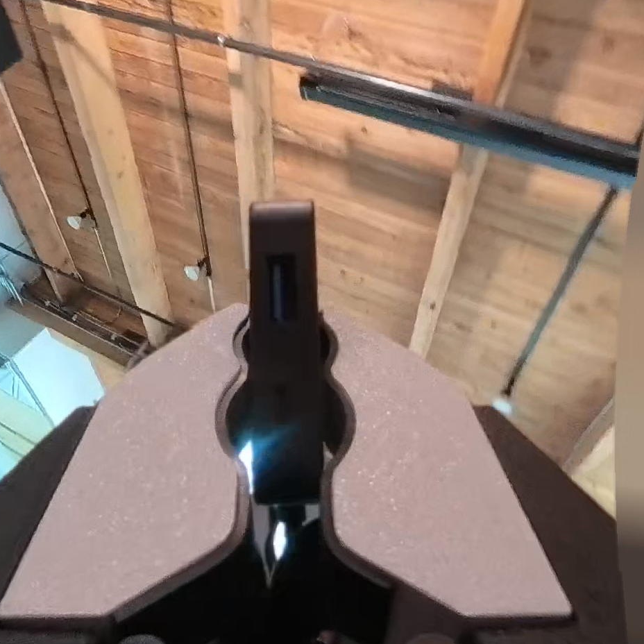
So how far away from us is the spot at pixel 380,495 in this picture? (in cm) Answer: approx. 7.7 cm
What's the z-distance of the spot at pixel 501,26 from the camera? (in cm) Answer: approx. 220.4 cm
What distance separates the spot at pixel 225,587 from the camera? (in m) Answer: approx. 0.068 m
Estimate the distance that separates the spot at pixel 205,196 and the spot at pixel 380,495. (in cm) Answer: approx. 419.3 cm
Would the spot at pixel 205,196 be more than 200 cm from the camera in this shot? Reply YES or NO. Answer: YES
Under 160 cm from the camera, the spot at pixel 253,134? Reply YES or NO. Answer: NO
